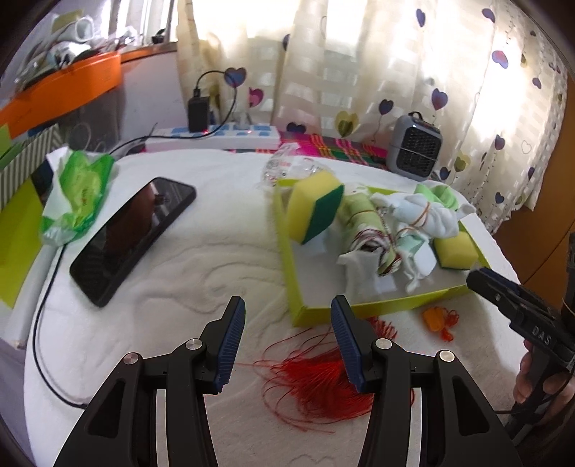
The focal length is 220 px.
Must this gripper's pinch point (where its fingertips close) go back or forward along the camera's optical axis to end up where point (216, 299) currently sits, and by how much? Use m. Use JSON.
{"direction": "forward", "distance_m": 0.036}

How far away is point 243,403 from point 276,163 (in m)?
0.26

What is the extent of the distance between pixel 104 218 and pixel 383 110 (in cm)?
56.7

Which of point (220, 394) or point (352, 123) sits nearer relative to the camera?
point (220, 394)

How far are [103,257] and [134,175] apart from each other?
146 mm

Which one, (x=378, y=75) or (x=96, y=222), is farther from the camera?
(x=378, y=75)

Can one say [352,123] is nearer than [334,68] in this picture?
No

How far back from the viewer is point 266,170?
27.4 centimetres

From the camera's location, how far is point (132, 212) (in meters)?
0.19

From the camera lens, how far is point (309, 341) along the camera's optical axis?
6.21 inches

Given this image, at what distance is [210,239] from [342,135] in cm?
43.6

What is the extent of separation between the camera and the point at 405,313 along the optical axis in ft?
0.61

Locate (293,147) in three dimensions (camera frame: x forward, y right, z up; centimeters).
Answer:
(27.6, 0.9, 12.8)

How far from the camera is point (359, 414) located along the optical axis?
0.12 meters

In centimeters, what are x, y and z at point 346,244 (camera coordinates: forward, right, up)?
(19.9, 5.5, 0.0)

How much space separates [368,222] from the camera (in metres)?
0.18

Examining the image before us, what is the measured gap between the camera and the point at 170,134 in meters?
0.34

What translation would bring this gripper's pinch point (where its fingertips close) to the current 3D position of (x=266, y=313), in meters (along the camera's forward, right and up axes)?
(0.037, -0.015, -0.020)

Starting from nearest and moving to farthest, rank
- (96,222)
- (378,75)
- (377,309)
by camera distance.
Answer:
(377,309) → (96,222) → (378,75)

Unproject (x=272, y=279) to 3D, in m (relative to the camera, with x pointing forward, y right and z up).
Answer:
(0.189, -0.012, -0.030)

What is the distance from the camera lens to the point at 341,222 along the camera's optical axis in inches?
9.24

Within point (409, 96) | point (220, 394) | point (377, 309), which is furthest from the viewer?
point (409, 96)

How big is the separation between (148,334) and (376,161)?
504 millimetres

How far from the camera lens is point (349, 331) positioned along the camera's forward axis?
86 millimetres

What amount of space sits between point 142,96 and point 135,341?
49.1 cm

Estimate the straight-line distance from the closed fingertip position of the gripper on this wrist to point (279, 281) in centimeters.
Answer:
5.9

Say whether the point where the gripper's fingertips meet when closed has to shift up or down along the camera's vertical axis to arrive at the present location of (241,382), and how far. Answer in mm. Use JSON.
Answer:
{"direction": "down", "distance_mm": 60}
